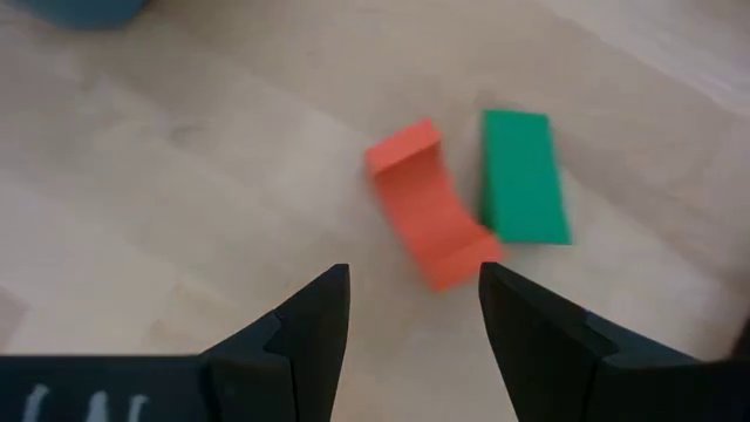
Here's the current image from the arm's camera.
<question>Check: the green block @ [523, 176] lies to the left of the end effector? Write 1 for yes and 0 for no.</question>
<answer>0</answer>
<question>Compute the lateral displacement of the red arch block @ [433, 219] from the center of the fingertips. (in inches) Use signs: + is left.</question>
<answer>-0.4</answer>
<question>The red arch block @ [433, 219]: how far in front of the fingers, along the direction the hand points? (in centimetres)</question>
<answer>3.8</answer>
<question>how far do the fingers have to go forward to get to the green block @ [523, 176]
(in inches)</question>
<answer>2.1</answer>
